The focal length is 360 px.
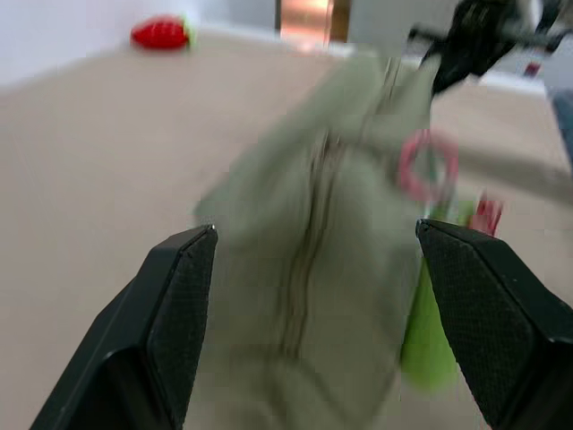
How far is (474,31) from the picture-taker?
27.8 cm

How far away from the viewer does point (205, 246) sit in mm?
93

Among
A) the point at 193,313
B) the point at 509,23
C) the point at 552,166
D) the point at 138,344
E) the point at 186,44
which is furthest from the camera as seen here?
the point at 186,44

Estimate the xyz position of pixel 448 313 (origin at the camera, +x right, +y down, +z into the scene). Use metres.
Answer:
(0.038, 0.024, 0.084)

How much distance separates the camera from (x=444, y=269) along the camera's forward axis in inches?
3.42

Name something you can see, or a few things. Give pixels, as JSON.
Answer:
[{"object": "pouch", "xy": [313, 224]}]

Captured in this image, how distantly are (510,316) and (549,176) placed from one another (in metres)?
0.45

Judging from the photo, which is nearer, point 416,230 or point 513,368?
point 513,368

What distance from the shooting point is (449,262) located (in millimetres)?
84

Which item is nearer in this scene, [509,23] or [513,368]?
[513,368]

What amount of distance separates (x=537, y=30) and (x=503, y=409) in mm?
311

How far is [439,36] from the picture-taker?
301mm

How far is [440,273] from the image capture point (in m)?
0.09

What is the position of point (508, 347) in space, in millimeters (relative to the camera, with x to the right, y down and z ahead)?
(40, 24, 63)

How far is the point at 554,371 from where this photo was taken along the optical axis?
2.22 inches

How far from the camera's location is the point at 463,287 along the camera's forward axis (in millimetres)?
77

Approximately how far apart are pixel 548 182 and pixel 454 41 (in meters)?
0.23
